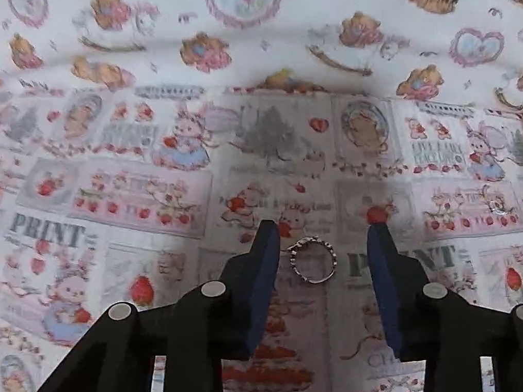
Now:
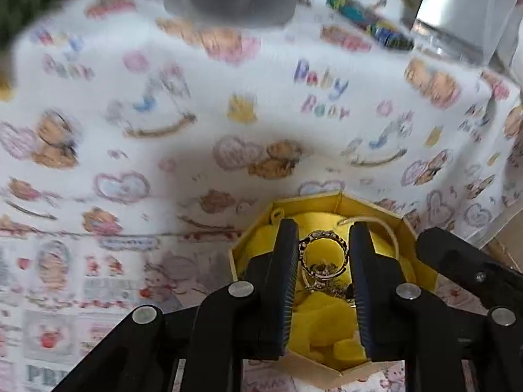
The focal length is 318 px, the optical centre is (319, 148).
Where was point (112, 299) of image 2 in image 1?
[445, 163]
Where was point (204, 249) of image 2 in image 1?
[506, 123]
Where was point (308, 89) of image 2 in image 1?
out of view
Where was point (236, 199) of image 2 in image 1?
out of view
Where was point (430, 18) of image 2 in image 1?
out of view
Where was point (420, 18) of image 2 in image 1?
out of view
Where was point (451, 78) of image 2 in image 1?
out of view
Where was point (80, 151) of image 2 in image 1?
out of view
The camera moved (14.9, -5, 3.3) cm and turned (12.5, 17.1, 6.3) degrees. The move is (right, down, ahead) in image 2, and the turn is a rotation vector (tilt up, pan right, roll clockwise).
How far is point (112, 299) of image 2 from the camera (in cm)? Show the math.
Match in image 1: (445, 163)
Lens distortion: too large to triangulate
Estimated depth ≈ 14.8 cm
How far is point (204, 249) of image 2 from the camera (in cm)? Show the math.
Match in image 1: (506, 123)
Lens distortion: too large to triangulate
Estimated depth ≈ 20.0 cm
